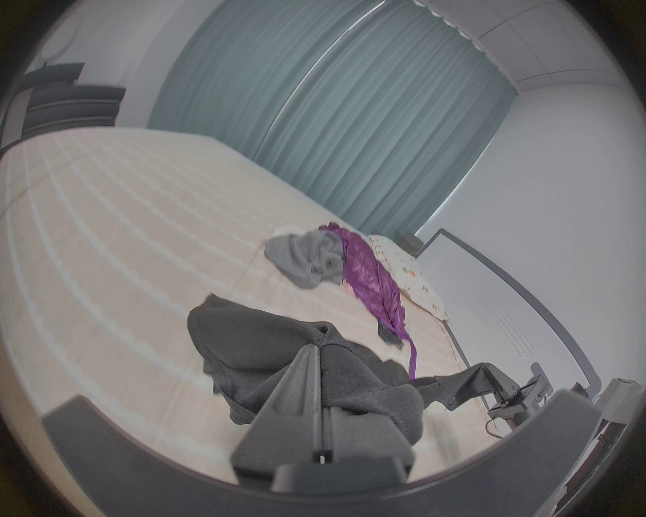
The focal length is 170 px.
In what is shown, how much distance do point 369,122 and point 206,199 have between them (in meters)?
1.457

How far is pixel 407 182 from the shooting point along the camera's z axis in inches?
56.59

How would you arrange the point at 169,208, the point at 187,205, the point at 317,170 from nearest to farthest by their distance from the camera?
the point at 169,208 → the point at 187,205 → the point at 317,170

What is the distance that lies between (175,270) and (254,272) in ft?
0.499

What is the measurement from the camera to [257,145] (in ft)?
4.452

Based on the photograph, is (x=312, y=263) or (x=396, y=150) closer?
(x=312, y=263)

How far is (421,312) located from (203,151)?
1408 millimetres

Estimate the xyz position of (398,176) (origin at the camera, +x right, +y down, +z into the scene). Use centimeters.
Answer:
(68.1, -74.0, 141.8)

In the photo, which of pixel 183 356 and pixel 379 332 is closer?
pixel 183 356

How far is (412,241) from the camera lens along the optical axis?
1.513m

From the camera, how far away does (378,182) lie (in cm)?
145.8

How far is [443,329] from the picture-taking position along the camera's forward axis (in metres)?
0.754

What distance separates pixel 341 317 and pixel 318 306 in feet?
0.222

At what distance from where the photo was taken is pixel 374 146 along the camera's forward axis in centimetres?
131.5

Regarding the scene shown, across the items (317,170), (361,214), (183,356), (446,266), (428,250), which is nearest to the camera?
(183,356)

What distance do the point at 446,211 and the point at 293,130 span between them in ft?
5.063

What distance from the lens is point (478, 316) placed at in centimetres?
67.0

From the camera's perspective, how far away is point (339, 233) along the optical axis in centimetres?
52.8

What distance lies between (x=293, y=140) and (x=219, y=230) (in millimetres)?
1359

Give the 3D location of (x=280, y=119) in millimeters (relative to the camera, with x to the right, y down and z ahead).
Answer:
(-365, -1212, 1248)

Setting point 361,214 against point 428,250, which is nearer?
point 428,250

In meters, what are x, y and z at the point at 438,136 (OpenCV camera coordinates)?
(1.046, -1.105, 1.202)

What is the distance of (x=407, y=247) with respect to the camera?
58.89 inches
